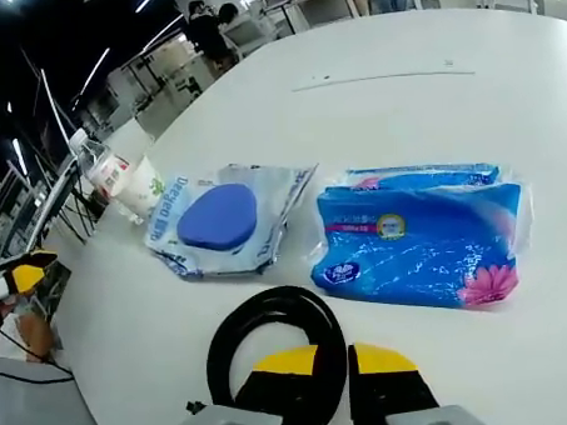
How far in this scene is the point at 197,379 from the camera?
166 millimetres

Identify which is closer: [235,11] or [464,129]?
[464,129]

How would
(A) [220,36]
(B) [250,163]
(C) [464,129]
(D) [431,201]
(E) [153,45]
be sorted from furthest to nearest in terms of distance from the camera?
(E) [153,45] → (A) [220,36] → (B) [250,163] → (C) [464,129] → (D) [431,201]

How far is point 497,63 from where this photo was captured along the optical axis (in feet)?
0.801

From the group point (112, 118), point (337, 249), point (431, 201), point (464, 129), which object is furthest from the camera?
point (112, 118)

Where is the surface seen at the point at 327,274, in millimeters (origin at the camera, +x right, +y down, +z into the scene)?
(27, 39, 162)

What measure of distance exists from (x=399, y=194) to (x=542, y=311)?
11.7cm

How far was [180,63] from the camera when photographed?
4.091 metres

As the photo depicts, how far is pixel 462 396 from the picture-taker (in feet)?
0.281

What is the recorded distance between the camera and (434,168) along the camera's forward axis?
0.579ft

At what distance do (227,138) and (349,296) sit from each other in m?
0.335

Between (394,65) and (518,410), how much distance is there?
1.423ft

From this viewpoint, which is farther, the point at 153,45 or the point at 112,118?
the point at 153,45

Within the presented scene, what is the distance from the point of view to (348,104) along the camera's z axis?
30.8 centimetres

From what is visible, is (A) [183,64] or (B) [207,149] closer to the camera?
(B) [207,149]

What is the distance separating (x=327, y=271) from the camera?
0.163m

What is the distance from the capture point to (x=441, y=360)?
4.11 inches

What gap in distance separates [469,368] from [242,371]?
142 millimetres

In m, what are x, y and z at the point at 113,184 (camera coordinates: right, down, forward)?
(-0.248, -0.043, 0.324)

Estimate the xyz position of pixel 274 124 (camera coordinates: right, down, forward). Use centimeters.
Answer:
(-1.5, -12.4, 35.9)

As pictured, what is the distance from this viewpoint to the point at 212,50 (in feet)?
9.992

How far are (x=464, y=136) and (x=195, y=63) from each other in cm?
444.9

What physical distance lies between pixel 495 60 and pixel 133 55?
18.778 feet
